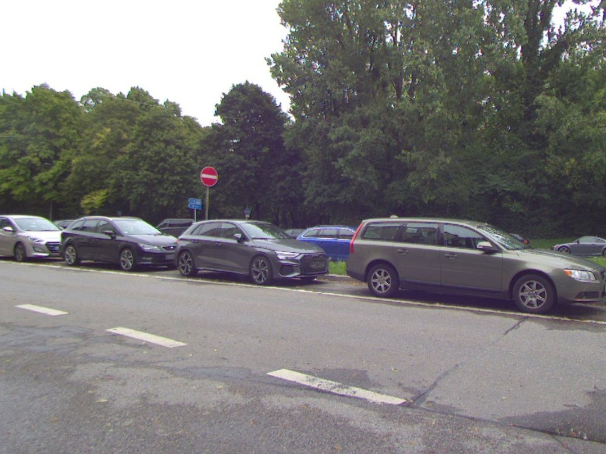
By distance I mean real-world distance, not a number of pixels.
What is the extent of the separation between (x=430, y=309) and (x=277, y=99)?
48.5m

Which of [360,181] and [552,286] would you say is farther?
[360,181]

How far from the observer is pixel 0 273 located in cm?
1345

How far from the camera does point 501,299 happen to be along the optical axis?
32.2ft

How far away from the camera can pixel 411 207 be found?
47.4 m

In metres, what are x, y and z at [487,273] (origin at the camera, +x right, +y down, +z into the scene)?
(3.14, 0.76, 9.32)

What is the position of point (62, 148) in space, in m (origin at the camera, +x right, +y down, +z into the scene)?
(-29.04, -9.13, 68.03)

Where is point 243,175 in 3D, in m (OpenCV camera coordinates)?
(-5.55, -4.73, 52.48)

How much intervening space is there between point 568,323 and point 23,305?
8.45 metres

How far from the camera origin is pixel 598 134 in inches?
1472

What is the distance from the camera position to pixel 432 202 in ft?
150

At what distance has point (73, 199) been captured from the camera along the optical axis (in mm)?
70028

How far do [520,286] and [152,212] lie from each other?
66.5 meters

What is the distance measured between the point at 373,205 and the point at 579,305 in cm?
3986

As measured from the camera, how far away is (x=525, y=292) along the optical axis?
8.98 metres

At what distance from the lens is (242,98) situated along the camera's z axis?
2109 inches

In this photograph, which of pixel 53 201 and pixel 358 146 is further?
pixel 53 201

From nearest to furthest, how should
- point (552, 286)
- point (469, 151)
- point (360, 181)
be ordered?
point (552, 286) < point (360, 181) < point (469, 151)

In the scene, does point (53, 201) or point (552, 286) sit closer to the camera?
point (552, 286)

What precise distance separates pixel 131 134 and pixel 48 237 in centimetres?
4726

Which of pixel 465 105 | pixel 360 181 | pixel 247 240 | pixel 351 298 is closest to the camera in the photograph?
pixel 351 298

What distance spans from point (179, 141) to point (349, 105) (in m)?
22.3

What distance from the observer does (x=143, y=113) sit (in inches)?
2407
